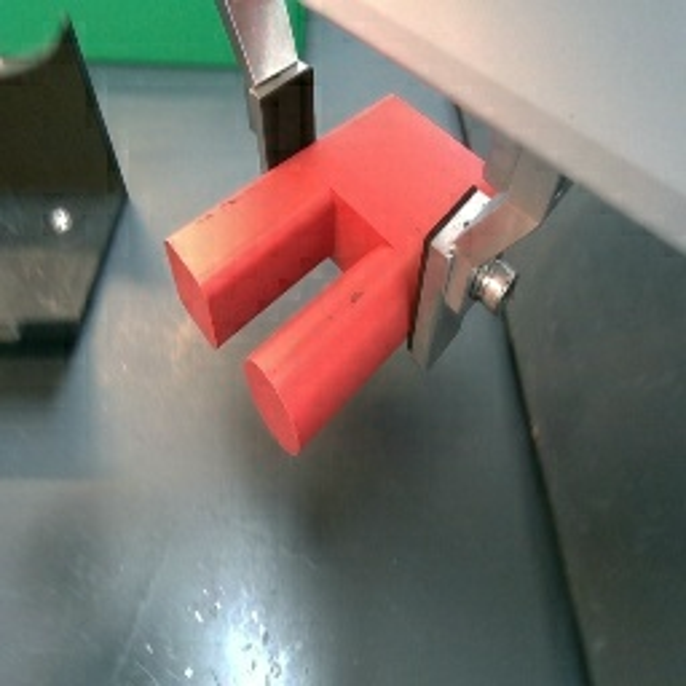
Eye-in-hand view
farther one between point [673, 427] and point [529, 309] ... point [529, 309]
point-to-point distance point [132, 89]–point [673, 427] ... 345 mm
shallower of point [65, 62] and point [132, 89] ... point [65, 62]
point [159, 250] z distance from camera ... 226 mm
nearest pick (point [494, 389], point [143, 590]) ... point [143, 590]
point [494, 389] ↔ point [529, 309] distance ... 33 mm
